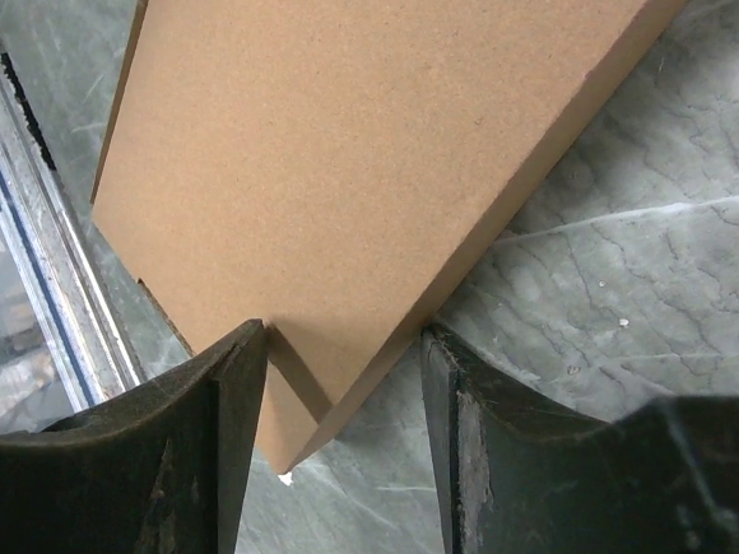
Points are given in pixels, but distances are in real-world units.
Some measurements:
distance point (559, 289) to point (126, 403): 4.0 inches
Distance (point (306, 524), point (173, 264)): 4.7 inches
camera depth of point (83, 120): 10.2 inches
camera-to-point (135, 381) distance: 10.7 inches
point (559, 289) depth: 5.1 inches
point (126, 403) vs point (173, 264) farther: point (173, 264)
foreground pick, point (306, 524) vs point (139, 543): point (139, 543)
